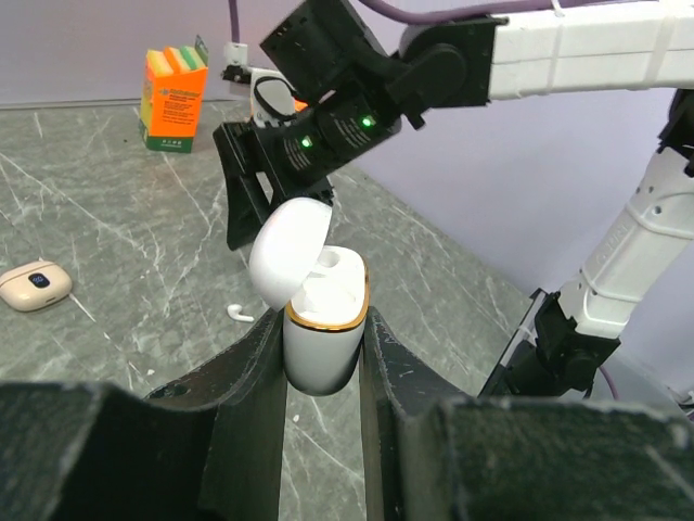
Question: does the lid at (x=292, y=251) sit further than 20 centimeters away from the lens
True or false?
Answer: False

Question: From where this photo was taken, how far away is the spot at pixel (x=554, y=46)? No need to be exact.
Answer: Approx. 0.29 meters

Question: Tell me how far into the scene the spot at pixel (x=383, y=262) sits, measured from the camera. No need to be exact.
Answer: Approx. 0.67 meters

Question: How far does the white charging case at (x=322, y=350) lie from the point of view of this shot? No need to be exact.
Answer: Approx. 0.11 meters

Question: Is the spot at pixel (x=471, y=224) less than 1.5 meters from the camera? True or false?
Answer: True

